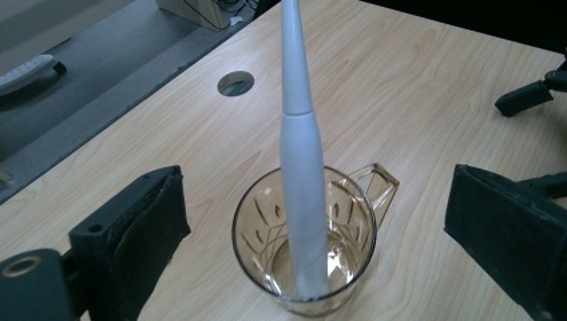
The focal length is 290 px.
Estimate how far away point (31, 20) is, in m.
0.959
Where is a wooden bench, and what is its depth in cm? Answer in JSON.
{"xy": [429, 94], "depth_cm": 32.8}
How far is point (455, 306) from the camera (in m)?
0.209
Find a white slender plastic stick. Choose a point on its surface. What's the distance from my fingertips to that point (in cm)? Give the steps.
Where the fingertips would meet: pixel (308, 179), depth ≈ 11.4 cm
White slender plastic stick: pixel (301, 153), depth ≈ 14.5 cm
Ahead = object depth − fingertip depth = 14.5 − 11.4 = 3.1 cm
Right of the fingertips ≈ -0.1 cm
Down from the fingertips ≈ -1.1 cm
Total distance = √(ahead² + right² + down²) = √(3.1² + (-0.1)² + (-1.1)²) = 3.3 cm
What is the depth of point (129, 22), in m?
1.671
